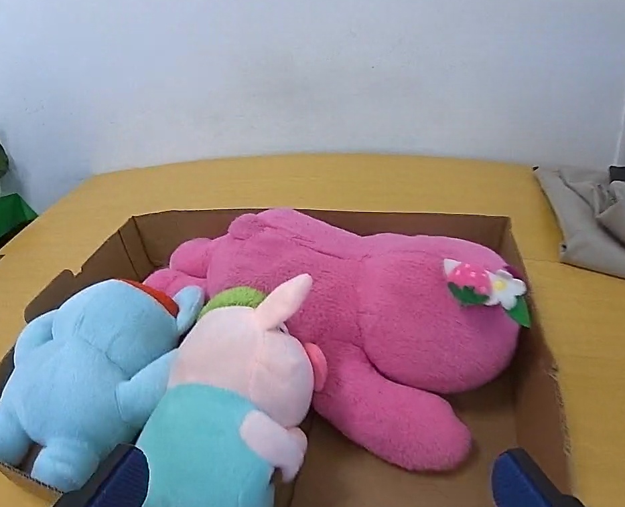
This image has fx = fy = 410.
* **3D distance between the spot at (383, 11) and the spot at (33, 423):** 84.0 centimeters
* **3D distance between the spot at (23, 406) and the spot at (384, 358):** 27.9 centimeters
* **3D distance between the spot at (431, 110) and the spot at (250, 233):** 60.9 centimeters
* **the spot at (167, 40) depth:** 80.4 centimeters
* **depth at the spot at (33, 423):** 23.3 centimeters
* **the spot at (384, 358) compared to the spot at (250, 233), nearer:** the spot at (384, 358)
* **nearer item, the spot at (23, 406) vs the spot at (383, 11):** the spot at (23, 406)
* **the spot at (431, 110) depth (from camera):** 80.0 centimeters
